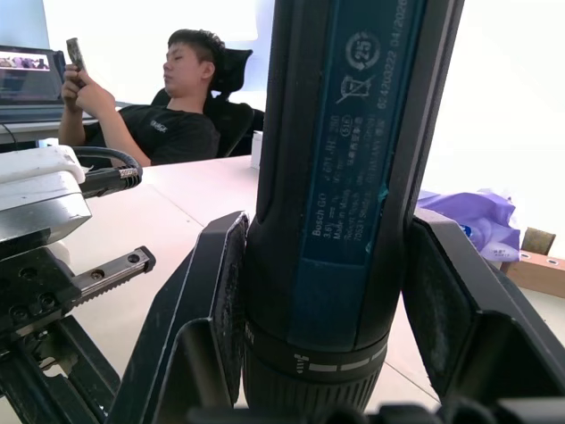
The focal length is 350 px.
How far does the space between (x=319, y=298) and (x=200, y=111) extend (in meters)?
1.100

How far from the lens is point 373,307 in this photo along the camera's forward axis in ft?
0.252

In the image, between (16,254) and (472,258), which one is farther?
(16,254)

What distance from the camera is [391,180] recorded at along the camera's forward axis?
0.066 m

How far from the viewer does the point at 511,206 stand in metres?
0.407

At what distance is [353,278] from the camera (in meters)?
0.072

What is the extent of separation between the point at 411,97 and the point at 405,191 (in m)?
0.018

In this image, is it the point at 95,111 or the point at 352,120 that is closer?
the point at 352,120

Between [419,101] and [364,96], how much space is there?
0.010 m

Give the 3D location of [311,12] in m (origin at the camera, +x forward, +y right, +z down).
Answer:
(0.060, 0.005, -0.035)

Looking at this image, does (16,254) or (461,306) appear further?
(16,254)

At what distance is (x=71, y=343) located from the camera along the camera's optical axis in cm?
13.9

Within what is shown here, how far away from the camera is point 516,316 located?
2.20 inches

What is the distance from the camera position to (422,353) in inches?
2.89

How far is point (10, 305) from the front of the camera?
12.7cm

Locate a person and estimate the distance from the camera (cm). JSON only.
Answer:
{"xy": [180, 106], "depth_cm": 105.5}

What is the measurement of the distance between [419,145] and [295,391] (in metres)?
0.062

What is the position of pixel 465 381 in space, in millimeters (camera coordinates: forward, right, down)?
(61, 32, 30)
